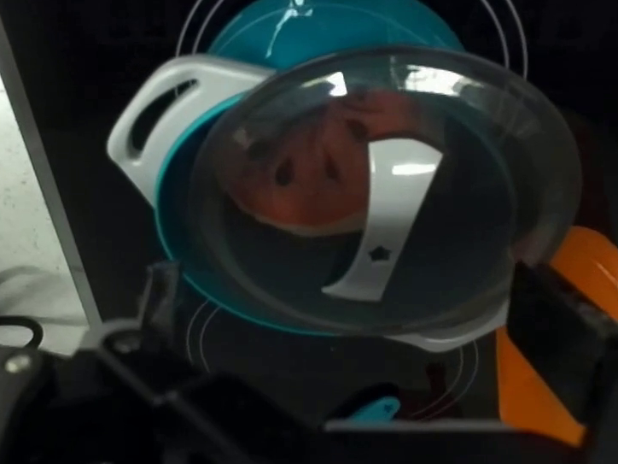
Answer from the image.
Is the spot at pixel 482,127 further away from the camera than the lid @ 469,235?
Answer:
No
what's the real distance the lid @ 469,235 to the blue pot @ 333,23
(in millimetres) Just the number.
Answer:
77
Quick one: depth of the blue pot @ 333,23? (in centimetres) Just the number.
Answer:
19.6
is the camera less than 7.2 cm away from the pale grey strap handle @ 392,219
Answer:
No
